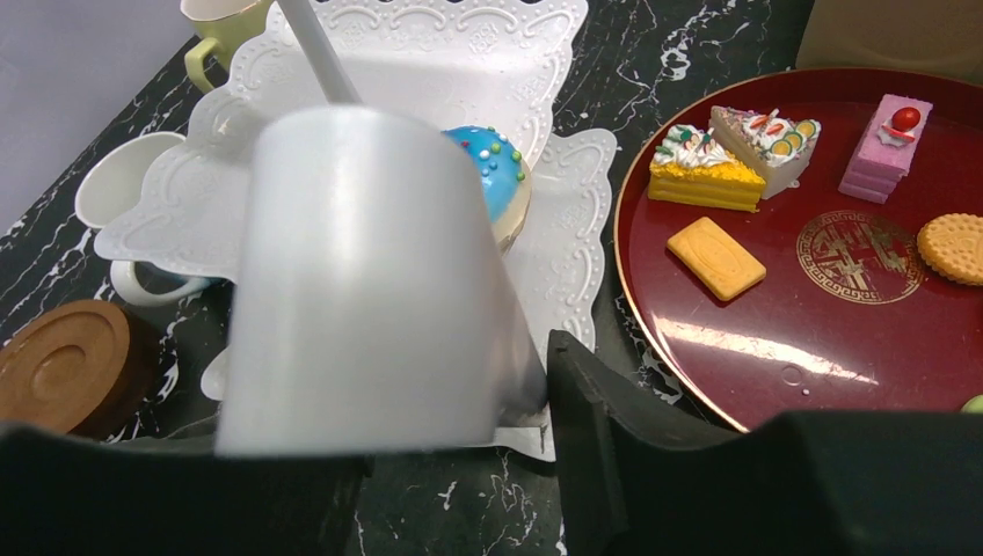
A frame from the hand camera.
Direction to move the gripper sideways, away from the pink cake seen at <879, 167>: left.
between the pale mug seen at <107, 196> and the red tray seen at <837, 341>, the one farther from the fingertips is the pale mug.
Considering only the image's vertical axis, the way the orange cookie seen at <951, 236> lies from the red tray seen at <837, 341> is up.
To reach the horizontal middle of the picture, the orange cookie must slide left.
